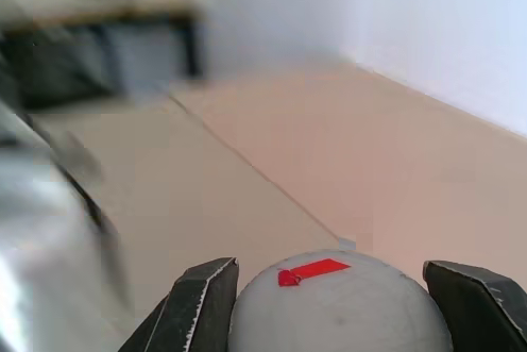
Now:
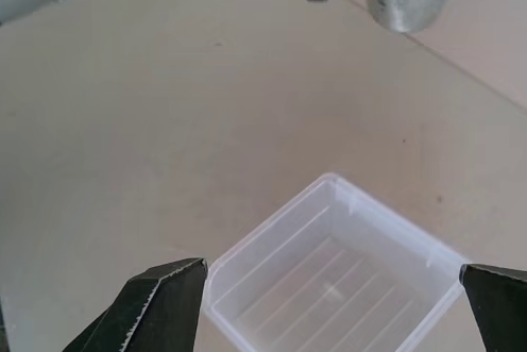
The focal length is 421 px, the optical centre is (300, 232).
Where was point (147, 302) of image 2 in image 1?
on the gripper
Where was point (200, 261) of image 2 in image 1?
on the gripper
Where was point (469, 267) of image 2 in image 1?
on the gripper
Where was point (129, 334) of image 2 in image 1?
on the gripper
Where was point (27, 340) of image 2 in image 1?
out of view
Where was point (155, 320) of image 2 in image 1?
on the gripper
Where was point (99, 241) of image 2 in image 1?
out of view
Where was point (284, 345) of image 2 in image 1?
out of view
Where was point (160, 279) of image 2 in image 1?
on the gripper
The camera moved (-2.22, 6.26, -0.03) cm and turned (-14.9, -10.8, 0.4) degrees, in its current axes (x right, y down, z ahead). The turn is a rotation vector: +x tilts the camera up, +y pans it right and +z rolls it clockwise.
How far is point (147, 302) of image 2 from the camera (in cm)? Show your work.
Same point in image 1: it moves with the camera, so can't triangulate
Estimated depth ≈ 7.0 cm
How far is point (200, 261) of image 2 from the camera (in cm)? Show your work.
Same point in image 1: it moves with the camera, so can't triangulate
Estimated depth ≈ 10.1 cm
